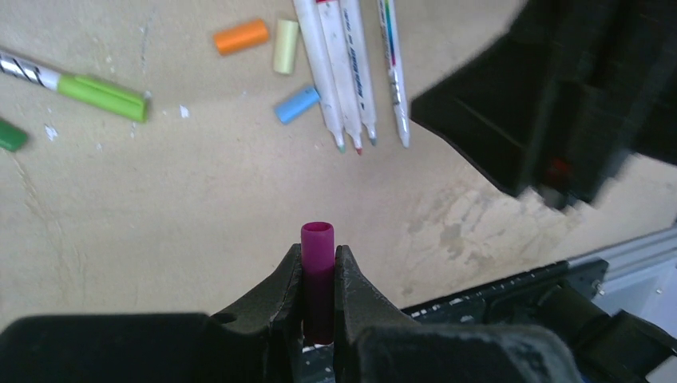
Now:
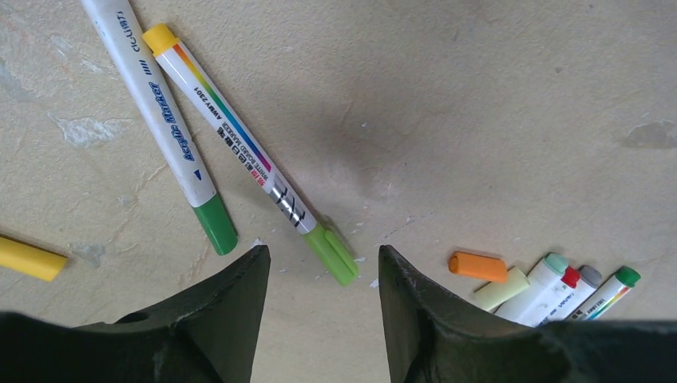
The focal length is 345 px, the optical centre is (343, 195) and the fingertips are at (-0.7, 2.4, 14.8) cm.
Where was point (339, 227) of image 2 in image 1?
[96, 73]
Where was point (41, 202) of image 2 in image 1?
out of view
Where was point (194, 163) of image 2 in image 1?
out of view
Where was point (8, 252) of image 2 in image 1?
out of view
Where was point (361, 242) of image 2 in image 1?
[129, 77]
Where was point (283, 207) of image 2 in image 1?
[13, 73]
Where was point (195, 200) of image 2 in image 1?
out of view
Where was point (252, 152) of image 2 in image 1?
out of view
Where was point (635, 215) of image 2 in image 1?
out of view
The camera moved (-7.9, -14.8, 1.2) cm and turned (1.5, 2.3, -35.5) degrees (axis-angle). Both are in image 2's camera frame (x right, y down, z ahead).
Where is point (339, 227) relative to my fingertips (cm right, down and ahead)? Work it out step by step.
In image 1: (96, 73)
Lens distortion: small
Corrected for the turn = (96, 73) rotated by (-1.5, -2.3, 35.5) degrees = (196, -46)
Parallax in y = -46 - 227 = -273 px
Pixels from centre = -46 - 195 = -241 px
Depth = (focal length * move down - pixels from centre * move ahead) / parallax = (345 * (-14.8) - (-241) * 1.2) / (-273) = (-5106 - (-289.2)) / (-273) = -4816.8 / (-273) = 17.6 cm
Right of the camera = (x - centre x) * depth / focal length = (339 - 343) * 17.6 / 345 = -0.2 cm
Down from the camera = (y - centre y) * depth / focal length = (227 - 195) * 17.6 / 345 = 1.6 cm
Offset = (right, down, depth) - fingertips = (-0.2, 1.6, 17.6) - (-0.7, 2.4, 14.8) = (0.5, -0.8, 2.8) cm
Between the fingers? no
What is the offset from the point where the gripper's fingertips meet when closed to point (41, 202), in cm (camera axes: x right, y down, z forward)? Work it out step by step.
In image 1: out of view, so can't triangulate
Depth by eye ~ 15.5 cm
Right of the camera ~ -13.8 cm
Down from the camera ~ 0.3 cm
Offset = (right, down, depth) - fingertips = (-13.8, 0.3, 15.5) - (-0.7, 2.4, 14.8) = (-13.1, -2.1, 0.7) cm
Between the fingers? no
